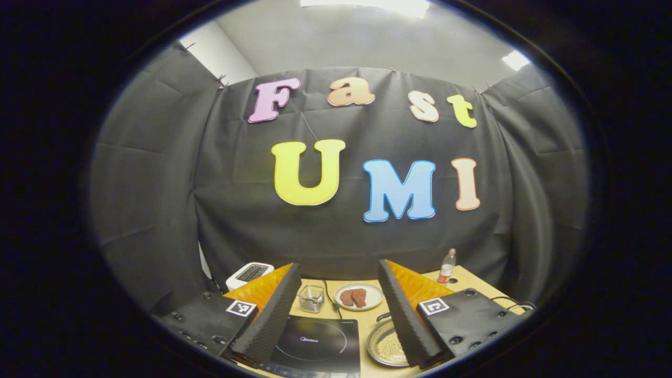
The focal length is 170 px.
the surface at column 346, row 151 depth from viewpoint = 0.790m
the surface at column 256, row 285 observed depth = 0.095m
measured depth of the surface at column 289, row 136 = 0.805m
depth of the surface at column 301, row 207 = 0.766m
